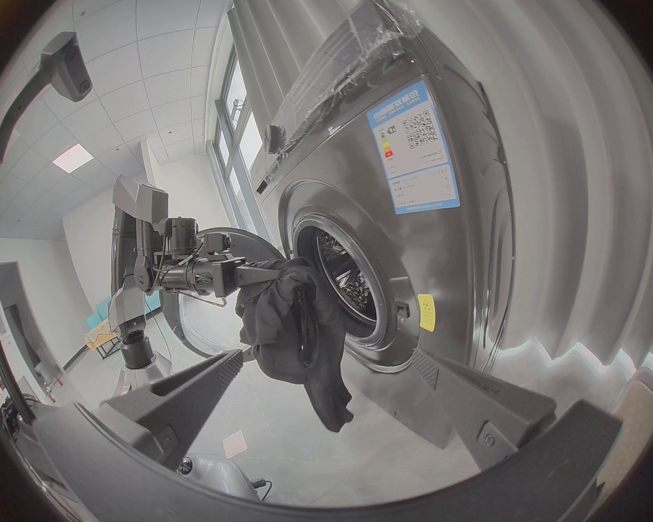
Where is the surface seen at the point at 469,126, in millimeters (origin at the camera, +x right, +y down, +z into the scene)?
(127, -118, 113)

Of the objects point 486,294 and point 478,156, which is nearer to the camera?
point 478,156

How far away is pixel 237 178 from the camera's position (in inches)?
97.93

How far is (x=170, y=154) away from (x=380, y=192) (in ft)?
14.789

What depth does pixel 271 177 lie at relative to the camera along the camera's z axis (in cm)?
39.5

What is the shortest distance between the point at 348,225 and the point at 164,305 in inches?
23.96

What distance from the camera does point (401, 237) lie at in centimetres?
19.2

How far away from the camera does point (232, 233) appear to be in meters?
0.495

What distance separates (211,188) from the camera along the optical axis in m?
3.173

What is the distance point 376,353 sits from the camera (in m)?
0.373

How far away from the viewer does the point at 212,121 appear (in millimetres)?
2427

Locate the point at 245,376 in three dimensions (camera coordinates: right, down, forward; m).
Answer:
(-0.415, 0.596, 0.801)

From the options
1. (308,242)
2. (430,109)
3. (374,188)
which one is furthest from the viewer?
(308,242)

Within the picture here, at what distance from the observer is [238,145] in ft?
7.548

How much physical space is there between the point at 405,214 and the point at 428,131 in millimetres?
81

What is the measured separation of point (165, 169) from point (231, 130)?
6.249 ft

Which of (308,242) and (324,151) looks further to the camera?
(308,242)

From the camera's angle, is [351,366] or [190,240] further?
[351,366]

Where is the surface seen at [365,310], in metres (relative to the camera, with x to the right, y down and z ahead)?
(0.109, 0.140, 0.504)

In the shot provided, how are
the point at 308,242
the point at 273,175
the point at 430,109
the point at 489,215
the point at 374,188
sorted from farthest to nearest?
the point at 308,242
the point at 273,175
the point at 374,188
the point at 489,215
the point at 430,109

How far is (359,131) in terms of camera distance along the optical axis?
6.62 inches

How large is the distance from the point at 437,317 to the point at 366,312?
1.034 feet

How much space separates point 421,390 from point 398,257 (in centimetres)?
26.9
